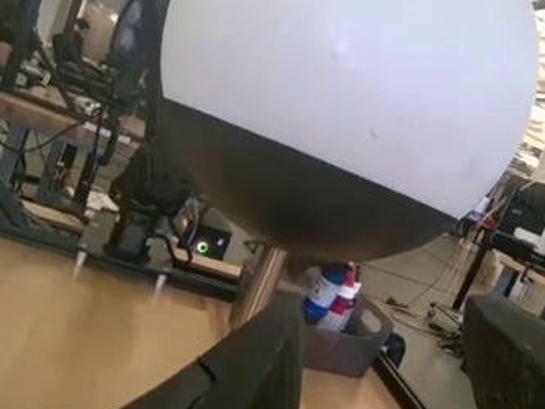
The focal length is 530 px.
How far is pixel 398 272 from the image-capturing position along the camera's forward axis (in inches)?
188.91

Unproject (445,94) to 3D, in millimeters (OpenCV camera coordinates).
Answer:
(69, -43, 204)

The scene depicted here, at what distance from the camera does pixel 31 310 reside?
561 mm

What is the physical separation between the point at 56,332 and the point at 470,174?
0.454m

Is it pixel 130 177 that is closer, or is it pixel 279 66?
pixel 279 66

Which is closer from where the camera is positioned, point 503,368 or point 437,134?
point 503,368

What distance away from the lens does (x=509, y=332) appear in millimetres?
79

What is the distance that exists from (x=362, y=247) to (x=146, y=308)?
486 millimetres

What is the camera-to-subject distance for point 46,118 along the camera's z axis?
199.0 cm

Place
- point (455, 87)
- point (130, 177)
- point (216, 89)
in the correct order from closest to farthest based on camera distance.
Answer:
1. point (455, 87)
2. point (216, 89)
3. point (130, 177)

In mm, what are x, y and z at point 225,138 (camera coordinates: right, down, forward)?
(-19, -28, 230)

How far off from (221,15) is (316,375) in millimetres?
530

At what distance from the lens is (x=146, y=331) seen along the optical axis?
0.607m

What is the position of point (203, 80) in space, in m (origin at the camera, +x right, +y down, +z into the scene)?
(-0.028, -0.052, 0.232)

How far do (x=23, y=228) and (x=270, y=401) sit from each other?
2.442 ft

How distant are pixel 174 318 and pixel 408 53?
1.782 feet

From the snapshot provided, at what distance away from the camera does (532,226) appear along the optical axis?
379.7 centimetres

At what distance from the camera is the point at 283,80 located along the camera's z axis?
0.208 m

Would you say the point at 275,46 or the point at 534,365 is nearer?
the point at 534,365

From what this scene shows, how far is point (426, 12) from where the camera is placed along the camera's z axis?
0.199 metres

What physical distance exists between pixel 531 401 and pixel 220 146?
0.602 feet

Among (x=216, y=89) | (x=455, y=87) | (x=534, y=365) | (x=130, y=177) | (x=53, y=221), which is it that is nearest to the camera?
(x=534, y=365)

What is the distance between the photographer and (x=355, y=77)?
20.0cm
